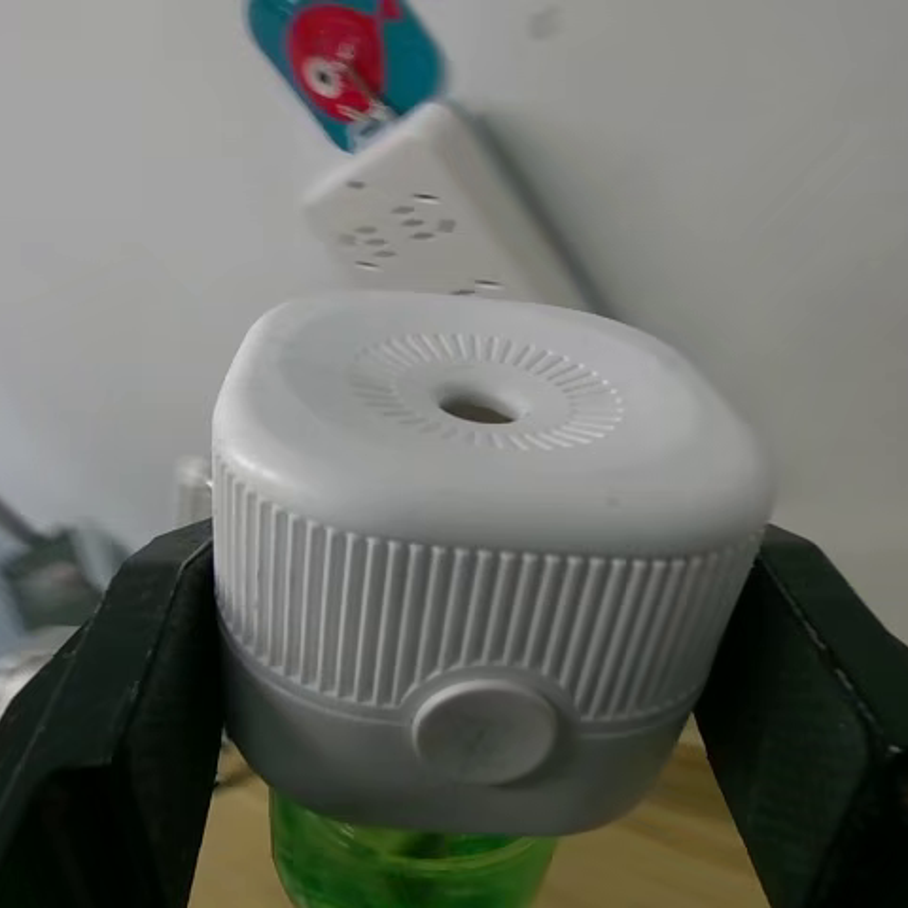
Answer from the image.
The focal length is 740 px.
I'd like the distance from the camera to the heater. Measure in millimeters.

About 61 mm

To pick up the heater, how wide is it across? Measure in millimeters.

About 51 mm

